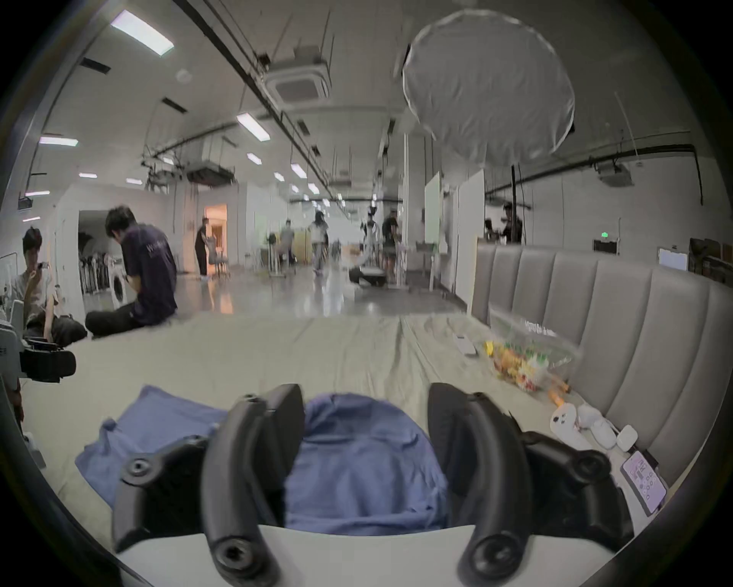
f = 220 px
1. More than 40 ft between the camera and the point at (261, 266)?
no
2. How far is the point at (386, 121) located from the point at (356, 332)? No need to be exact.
22 ft
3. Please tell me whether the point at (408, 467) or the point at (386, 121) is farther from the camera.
the point at (386, 121)
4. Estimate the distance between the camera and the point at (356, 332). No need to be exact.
3 ft
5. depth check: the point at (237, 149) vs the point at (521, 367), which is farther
the point at (237, 149)
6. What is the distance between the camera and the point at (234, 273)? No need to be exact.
18 ft
